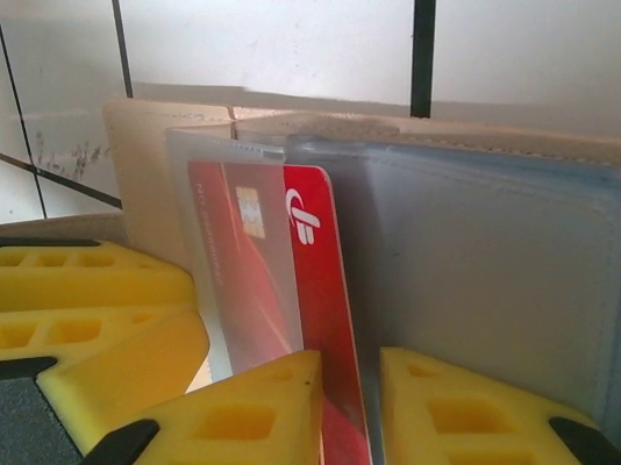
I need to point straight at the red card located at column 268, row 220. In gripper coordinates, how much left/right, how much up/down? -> left 0.017 m, up 0.028 m
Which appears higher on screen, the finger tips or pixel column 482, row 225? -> pixel column 482, row 225
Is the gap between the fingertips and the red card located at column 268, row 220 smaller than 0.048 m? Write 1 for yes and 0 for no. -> 1
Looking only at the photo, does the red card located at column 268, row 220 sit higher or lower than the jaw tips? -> higher
